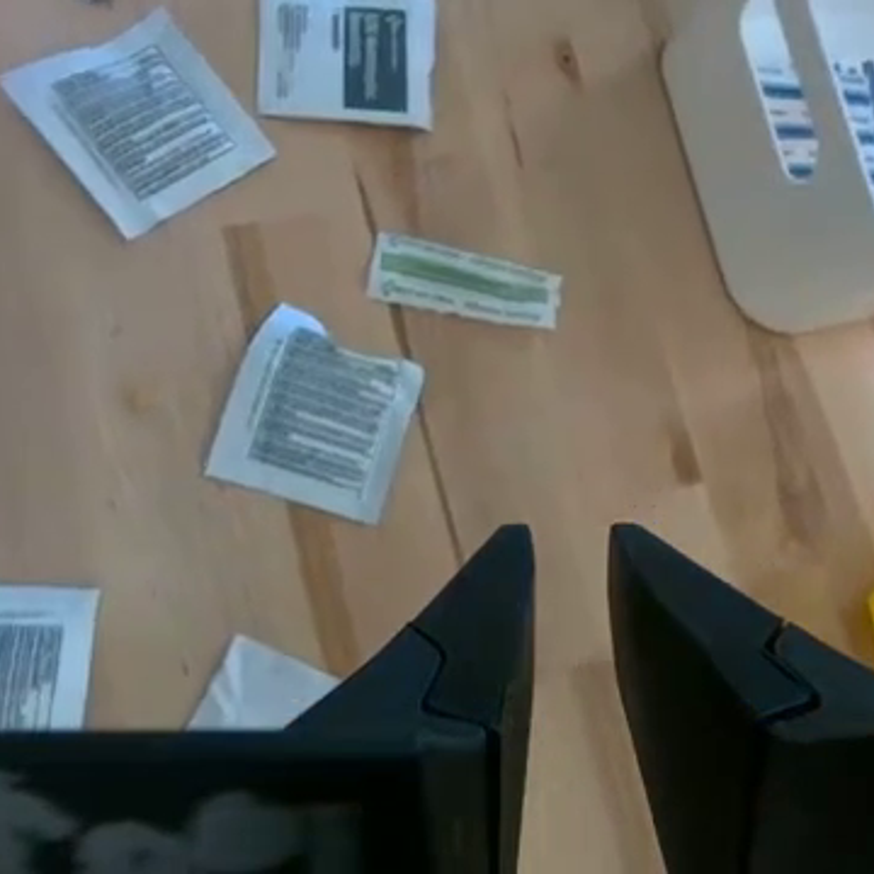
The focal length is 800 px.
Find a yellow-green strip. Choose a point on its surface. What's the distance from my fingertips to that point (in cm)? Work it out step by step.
Where the fingertips would meet: at (589, 566), depth ≈ 10.9 cm
Yellow-green strip: at (464, 277), depth ≈ 25.2 cm
Ahead = object depth − fingertip depth = 25.2 − 10.9 = 14.3 cm
Right of the fingertips ≈ -2.6 cm
Down from the fingertips ≈ -6.7 cm
Distance = √(ahead² + right² + down²) = √(14.3² + (-2.6)² + (-6.7)²) = 16.0 cm
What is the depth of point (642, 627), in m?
0.087
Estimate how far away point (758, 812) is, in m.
0.060
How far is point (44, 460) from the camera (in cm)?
21.0
